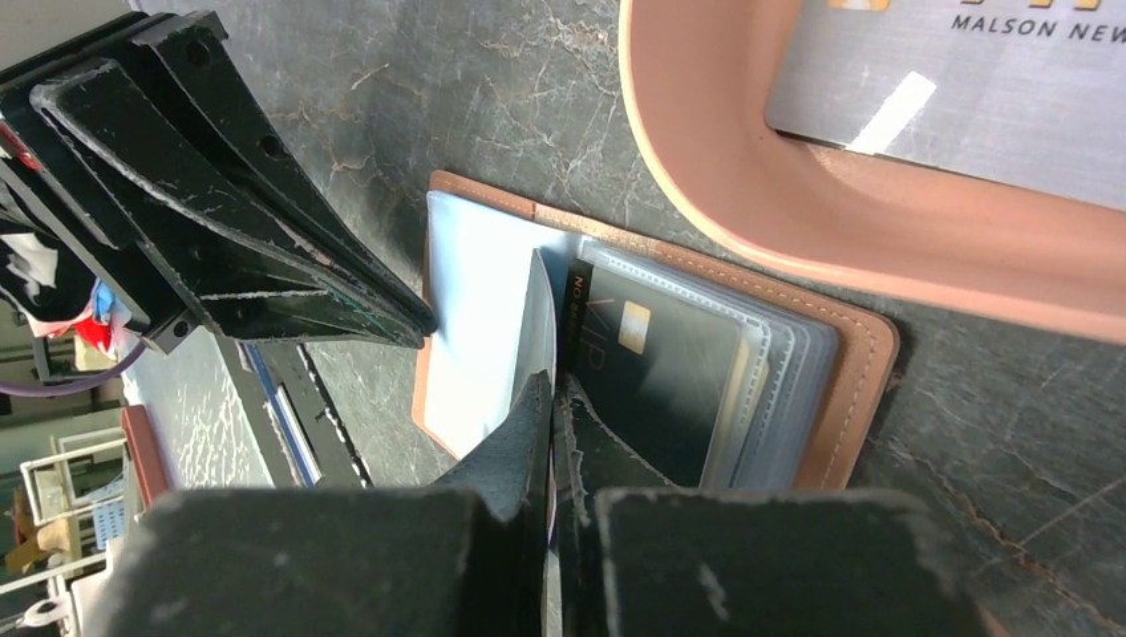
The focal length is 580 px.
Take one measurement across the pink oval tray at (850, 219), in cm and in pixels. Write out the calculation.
True size ≈ 7.4 cm
Edges: (620, 33), (1091, 336)
Apparent size = √((1091 - 620)² + (336 - 33)²) = 560 px
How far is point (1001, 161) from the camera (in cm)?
8.9
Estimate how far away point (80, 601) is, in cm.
80.7
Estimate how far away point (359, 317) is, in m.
0.202
